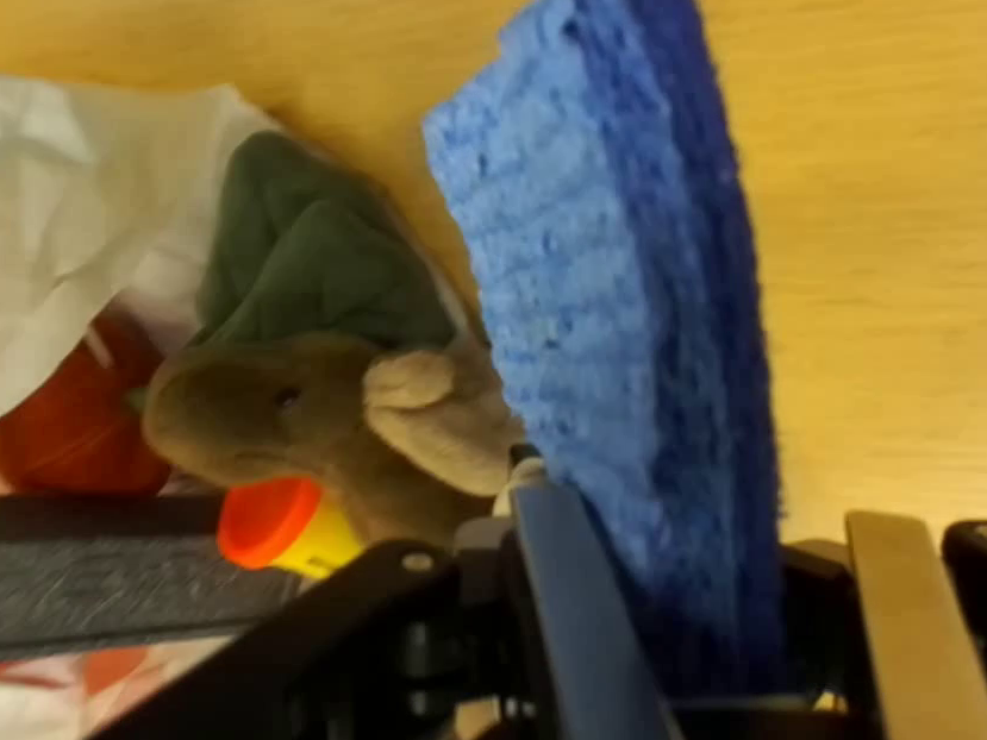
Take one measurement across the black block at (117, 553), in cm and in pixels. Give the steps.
Physical size: about 5.4 cm
Opposite edges: (111, 495), (127, 646)
Size in pixels = sqrt((127 - 111)^2 + (646 - 495)^2) = 152 px
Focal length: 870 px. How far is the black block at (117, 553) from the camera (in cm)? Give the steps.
Depth = focal length * physical size / size in pixels = 870 * 5.4 / 152 = 30.9 cm
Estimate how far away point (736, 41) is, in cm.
22.7
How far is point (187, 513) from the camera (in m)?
0.313
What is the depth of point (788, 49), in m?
0.223
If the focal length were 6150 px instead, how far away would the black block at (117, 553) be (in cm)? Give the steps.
Depth = focal length * physical size / size in pixels = 6150 * 5.4 / 152 = 218.5 cm
